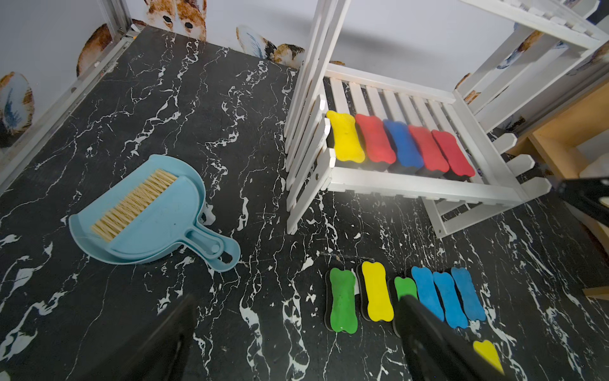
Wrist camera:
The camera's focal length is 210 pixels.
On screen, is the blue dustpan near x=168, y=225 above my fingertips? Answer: Yep
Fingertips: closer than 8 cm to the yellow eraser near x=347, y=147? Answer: Nope
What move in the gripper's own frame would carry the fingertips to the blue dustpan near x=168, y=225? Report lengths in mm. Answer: left by 164; down by 76; forward by 158
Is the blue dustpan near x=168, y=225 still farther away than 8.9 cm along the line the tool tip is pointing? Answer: Yep
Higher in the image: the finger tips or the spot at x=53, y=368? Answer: The finger tips
